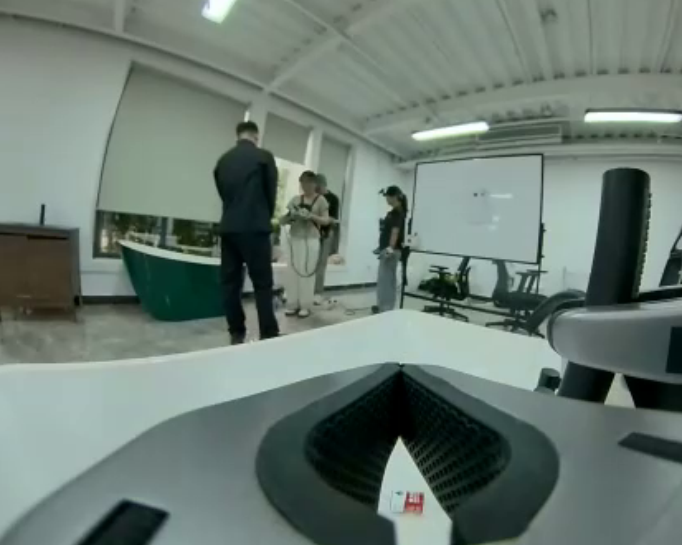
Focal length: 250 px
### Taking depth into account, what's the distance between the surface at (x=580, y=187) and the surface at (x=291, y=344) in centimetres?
421 centimeters.

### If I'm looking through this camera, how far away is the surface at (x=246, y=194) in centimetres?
170 centimeters.

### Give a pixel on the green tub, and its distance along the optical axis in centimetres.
(x=169, y=281), 207 centimeters

